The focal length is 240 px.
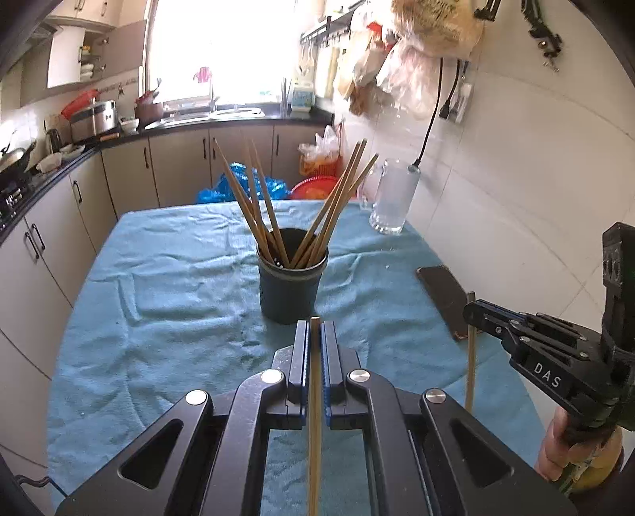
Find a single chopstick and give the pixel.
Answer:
[314, 416]

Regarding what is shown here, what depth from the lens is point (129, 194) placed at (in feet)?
3.83

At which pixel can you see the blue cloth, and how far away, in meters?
(159,285), 0.327 meters

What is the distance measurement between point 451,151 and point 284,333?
61.3 centimetres

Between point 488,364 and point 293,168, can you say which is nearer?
point 488,364

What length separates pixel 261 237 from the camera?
0.864 feet

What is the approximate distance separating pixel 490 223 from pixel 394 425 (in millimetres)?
578

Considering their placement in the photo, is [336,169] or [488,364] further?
[336,169]

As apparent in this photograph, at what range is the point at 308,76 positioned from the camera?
1350 millimetres

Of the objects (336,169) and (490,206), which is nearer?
(490,206)

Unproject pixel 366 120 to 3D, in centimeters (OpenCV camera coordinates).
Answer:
(22.2, -63.4, 92.3)

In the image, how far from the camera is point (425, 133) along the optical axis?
0.62 meters

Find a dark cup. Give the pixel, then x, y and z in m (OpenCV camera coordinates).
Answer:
(288, 285), at (-0.030, 0.023, 0.267)

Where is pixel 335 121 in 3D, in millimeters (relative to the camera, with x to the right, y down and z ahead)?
(113, -826, 1232)

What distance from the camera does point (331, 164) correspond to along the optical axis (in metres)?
1.20

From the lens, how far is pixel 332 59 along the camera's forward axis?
1.06m

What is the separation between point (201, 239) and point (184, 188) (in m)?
1.12

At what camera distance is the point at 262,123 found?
1179mm

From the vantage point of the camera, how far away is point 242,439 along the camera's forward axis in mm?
50

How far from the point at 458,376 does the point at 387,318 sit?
143 mm
